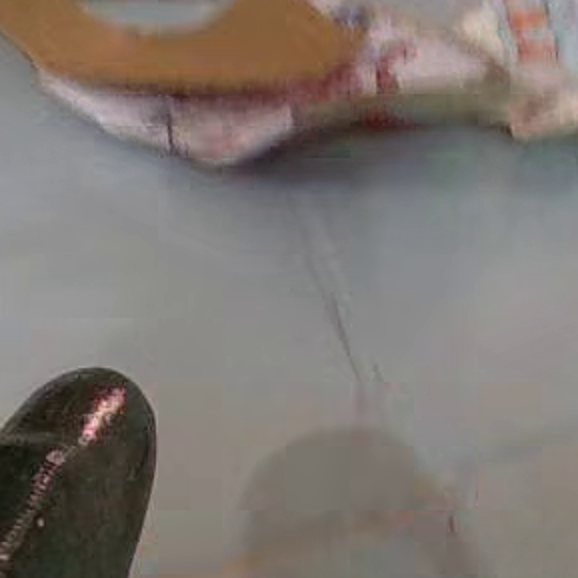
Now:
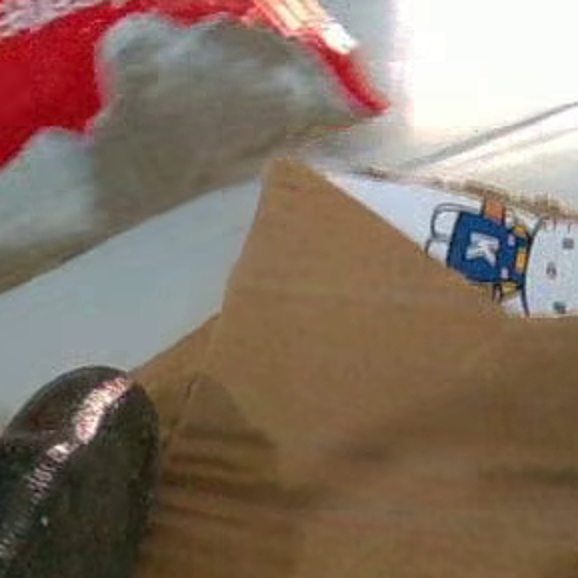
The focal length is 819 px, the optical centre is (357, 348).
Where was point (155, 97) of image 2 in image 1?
out of view
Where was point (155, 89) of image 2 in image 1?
out of view
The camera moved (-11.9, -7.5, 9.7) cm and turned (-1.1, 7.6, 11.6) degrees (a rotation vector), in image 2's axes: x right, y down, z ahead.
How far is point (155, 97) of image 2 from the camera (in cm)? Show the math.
Match in image 1: out of view, so can't triangulate
Depth by eye ≈ 16.8 cm
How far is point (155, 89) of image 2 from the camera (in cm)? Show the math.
Match in image 1: out of view, so can't triangulate
Depth by eye ≈ 16.8 cm
